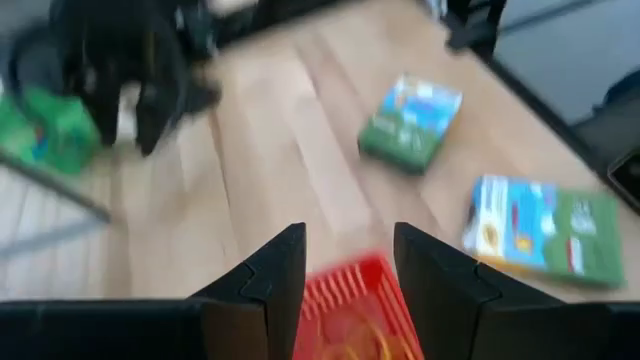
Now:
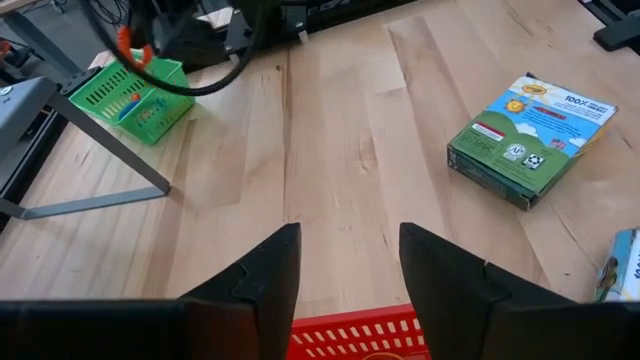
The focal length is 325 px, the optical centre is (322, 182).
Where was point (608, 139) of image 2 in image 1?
[463, 118]
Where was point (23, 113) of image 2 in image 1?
out of view
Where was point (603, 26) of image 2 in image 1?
[450, 33]
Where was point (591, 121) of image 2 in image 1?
[450, 105]
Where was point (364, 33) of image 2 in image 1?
[271, 46]
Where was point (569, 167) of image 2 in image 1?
[441, 142]
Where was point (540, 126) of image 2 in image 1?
[419, 114]
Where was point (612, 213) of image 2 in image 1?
[471, 170]
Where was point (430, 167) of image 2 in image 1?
[346, 157]
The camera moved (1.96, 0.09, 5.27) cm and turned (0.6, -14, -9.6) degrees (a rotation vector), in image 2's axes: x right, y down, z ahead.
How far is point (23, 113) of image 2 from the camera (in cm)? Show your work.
Same point in image 1: out of view, so can't triangulate
Depth ≈ 22.9 cm
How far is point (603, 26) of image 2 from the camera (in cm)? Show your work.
Same point in image 1: (450, 33)
Lens distortion: small
Corrected for the turn = (450, 33) rotated by (-0.6, 14, 9.6) degrees = (581, 49)
Parallax in y = 49 - 26 = 23 px
Pixels from centre = 49 - 182 = -133 px
Depth = (focal length × move down - pixels from centre × move ahead) / parallax = (325 × 0.09 - (-133) × 5.27) / 23 = (29.25 - (-700.91)) / 23 = 730.16 / 23 = 31.7 cm
